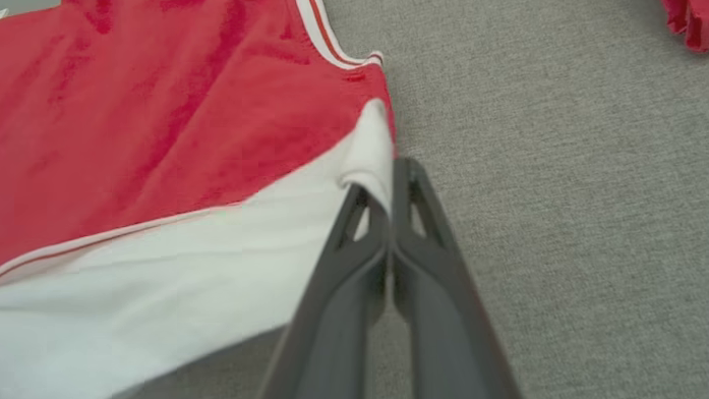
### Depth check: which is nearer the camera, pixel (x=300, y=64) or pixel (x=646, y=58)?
Pixel (x=646, y=58) sits closer.

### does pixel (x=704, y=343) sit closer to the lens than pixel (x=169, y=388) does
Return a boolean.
true

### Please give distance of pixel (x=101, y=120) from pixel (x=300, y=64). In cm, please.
Best guess: 12.4 centimeters.

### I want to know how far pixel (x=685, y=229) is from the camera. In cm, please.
17.8 centimeters from the camera.

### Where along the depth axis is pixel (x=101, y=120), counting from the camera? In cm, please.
Pixel (x=101, y=120) sits about 29.3 centimeters away.

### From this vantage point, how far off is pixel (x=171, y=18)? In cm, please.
About 32.2 centimeters.

